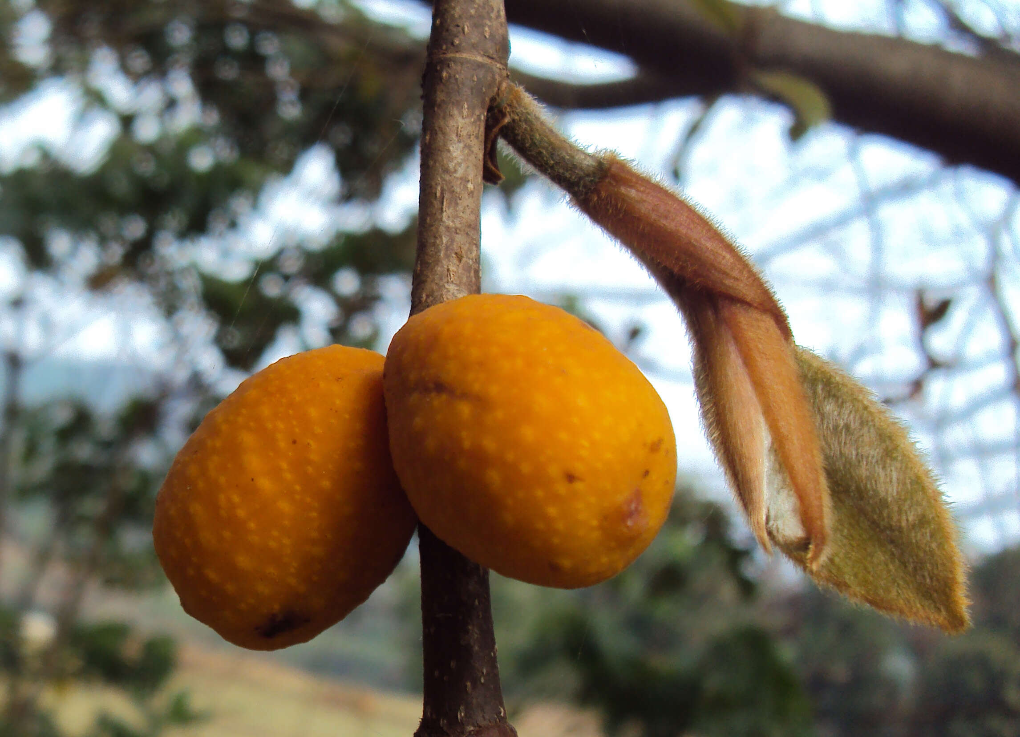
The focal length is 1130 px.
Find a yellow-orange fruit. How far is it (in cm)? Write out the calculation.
Location: (285, 503)
Edges: (225, 637), (352, 348)
Size in pixels = √((352 − 225)² + (637 − 348)²) = 316 px
True size ≈ 2.4 cm
Depth = focal length × true size / size in pixels = 1130 × 2.4 / 316 = 8.6 cm
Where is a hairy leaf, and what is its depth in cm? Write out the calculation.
Location: (879, 509)
Edges: (810, 352), (928, 623)
Size in pixels = √((928 − 810)² + (623 − 352)²) = 296 px
True size ≈ 2.5 cm
Depth = focal length × true size / size in pixels = 1130 × 2.5 / 296 = 9.5 cm
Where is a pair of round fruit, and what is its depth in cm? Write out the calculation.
Location: (406, 458)
Edges: (153, 535), (663, 405)
Size in pixels = √((663 − 153)² + (535 − 405)²) = 526 px
True size ≈ 3.8 cm
Depth = focal length × true size / size in pixels = 1130 × 3.8 / 526 = 8.2 cm
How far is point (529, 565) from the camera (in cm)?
7.7
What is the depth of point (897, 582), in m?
0.095
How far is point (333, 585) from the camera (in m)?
0.086
